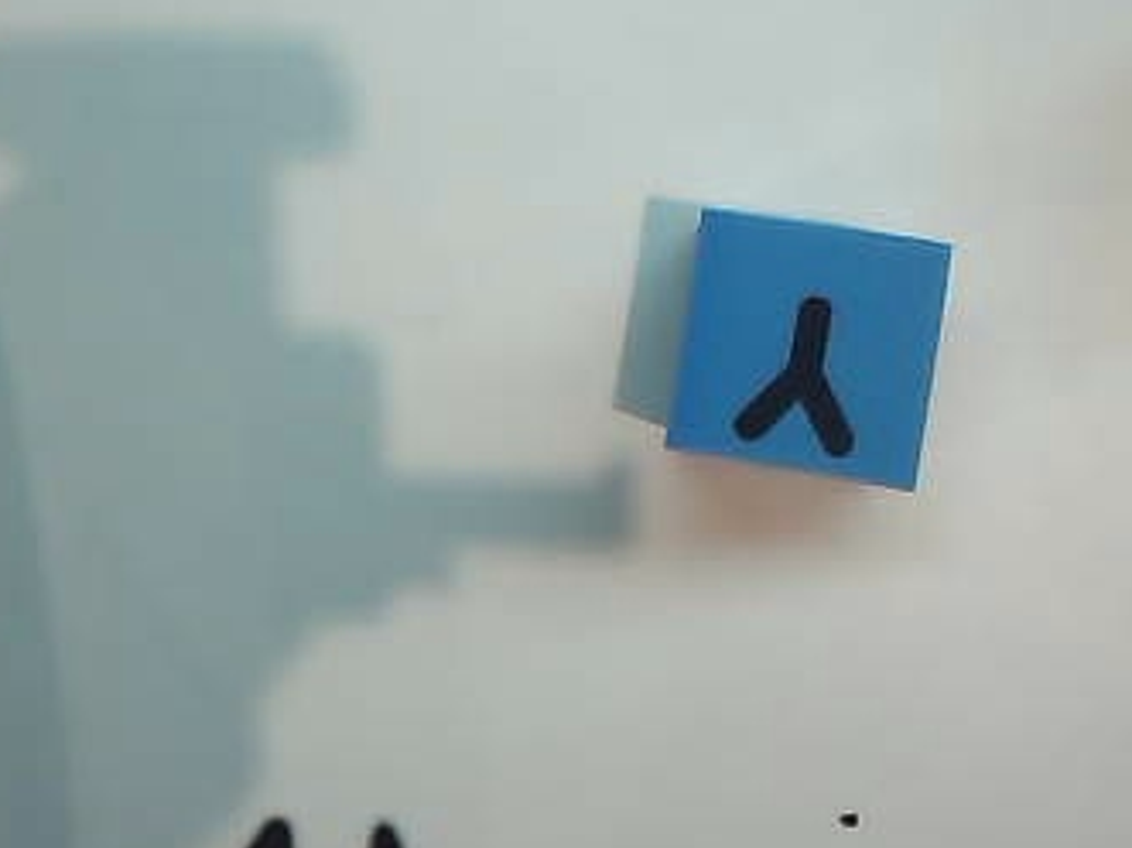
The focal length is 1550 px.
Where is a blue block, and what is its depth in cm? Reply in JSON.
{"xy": [815, 319], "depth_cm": 31.1}
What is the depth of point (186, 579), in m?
0.380
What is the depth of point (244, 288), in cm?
38.0
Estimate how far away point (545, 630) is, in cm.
36.8
